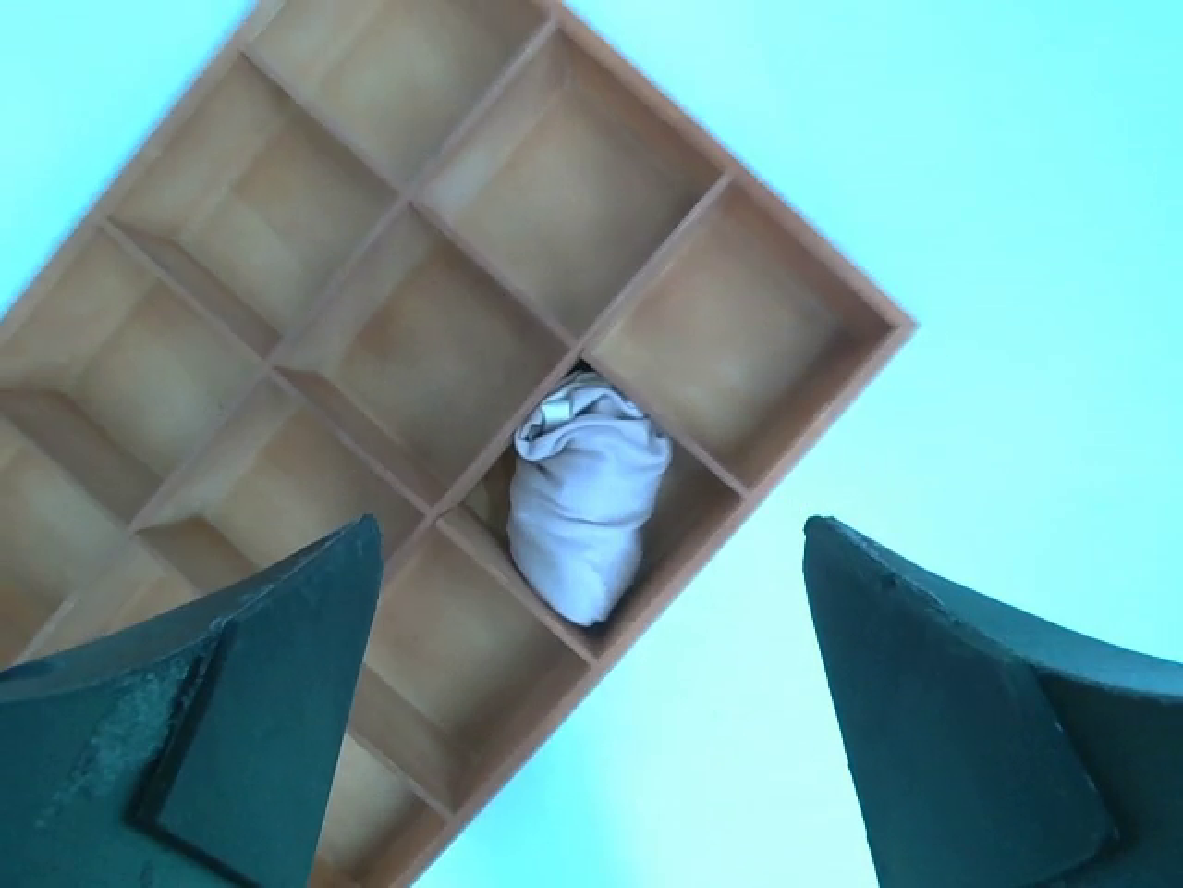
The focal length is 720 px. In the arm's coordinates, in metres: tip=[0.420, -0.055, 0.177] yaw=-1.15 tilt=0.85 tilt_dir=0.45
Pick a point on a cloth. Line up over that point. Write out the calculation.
Cloth: pixel (594, 457)
Going straight down, the gripper lands at: (607, 487)
Offset right in the picture ≈ -0.005 m
Offset up in the picture ≈ 0.011 m
Picture right, in the arm's axes = (cos(yaw), sin(yaw)) = (cos(-1.15), sin(-1.15)) = (0.408, -0.913)
Picture up, in the arm's axes = (-sin(yaw), cos(yaw)) = (0.913, 0.408)
Move = offset right * picture right + offset up * picture up = -0.005 * (0.408, -0.913) + 0.011 * (0.913, 0.408) = (0.008, 0.009) m
New position = tip + move = (0.420, -0.055) + (0.008, 0.009) = (0.428, -0.046) m
Distance to move = sqrt(0.008^2 + 0.009^2) = 0.012 m
Lined up to begin with (within 0.02 m)? 0.012 < 0.02, so yes
